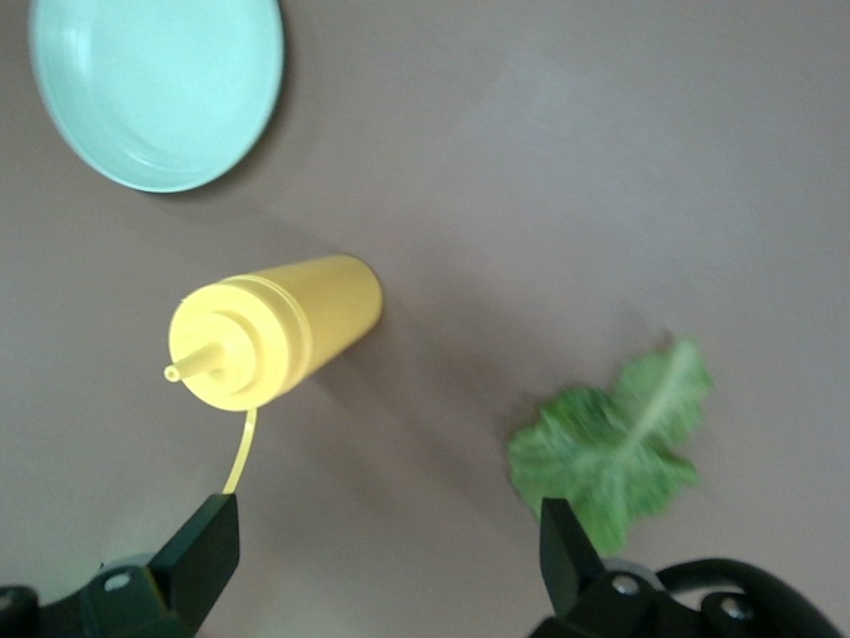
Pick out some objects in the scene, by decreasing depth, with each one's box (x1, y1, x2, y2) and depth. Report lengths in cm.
1. light blue plate: [31, 0, 283, 193], 39.2 cm
2. green lettuce leaf: [507, 338, 712, 554], 35.7 cm
3. yellow squeeze bottle: [165, 255, 382, 412], 22.6 cm

